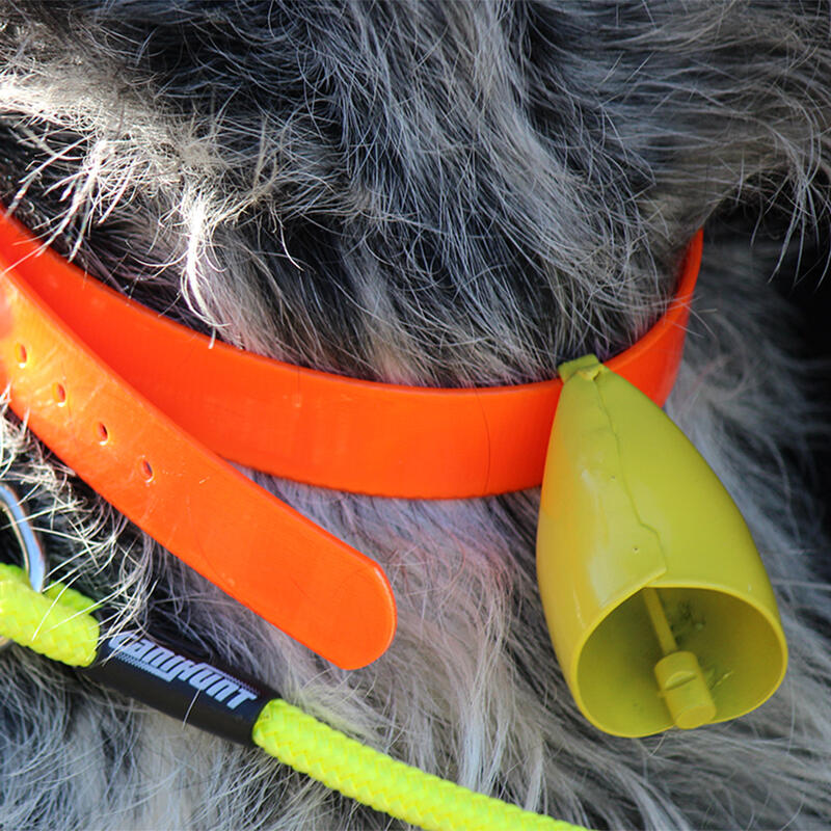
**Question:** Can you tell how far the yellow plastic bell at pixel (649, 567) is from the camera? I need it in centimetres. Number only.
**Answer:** 36

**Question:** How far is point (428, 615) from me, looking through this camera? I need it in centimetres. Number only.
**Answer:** 42

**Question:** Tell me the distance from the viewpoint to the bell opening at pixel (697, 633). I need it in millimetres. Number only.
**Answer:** 388

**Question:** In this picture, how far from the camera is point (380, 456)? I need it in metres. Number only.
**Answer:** 0.39

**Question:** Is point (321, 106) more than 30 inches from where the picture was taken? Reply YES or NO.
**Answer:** NO.

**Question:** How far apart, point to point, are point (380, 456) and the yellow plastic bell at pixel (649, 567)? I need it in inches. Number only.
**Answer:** 3

